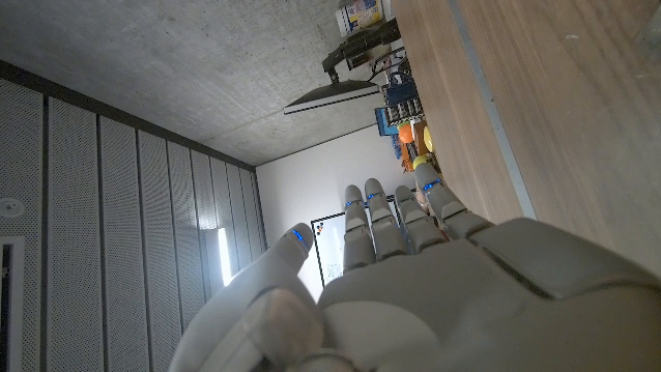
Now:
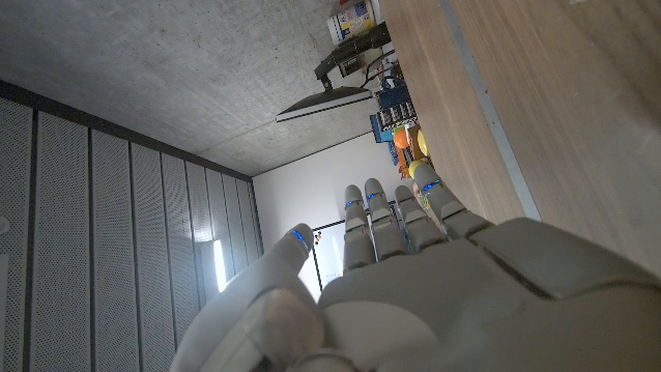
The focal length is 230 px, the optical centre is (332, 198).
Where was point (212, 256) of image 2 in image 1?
[217, 244]
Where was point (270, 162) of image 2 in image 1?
[274, 152]
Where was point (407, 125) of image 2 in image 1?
[413, 121]
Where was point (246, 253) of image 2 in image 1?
[249, 242]
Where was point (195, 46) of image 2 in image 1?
[203, 35]
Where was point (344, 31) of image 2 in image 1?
[352, 23]
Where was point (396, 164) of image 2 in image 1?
[399, 157]
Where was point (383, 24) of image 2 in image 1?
[394, 21]
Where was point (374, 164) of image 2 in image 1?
[377, 157]
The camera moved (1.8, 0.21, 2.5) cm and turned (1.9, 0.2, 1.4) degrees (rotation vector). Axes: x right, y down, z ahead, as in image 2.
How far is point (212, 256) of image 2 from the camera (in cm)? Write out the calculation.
In image 1: (217, 244)
Lens distortion: small
With the camera's turn undone = (217, 244) rotated by (-1.9, -0.2, -1.4) degrees = (216, 255)
Parallax in x = 216 - 212 = 4 px, too small to triangulate
Estimated depth ≈ 172.5 cm
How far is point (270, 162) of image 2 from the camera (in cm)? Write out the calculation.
In image 1: (274, 152)
Lens distortion: small
With the camera's turn undone = (274, 152) rotated by (-1.9, -0.2, -1.4) degrees = (272, 161)
Parallax in x = 272 - 270 = 2 px, too small to triangulate
Estimated depth ≈ 248.8 cm
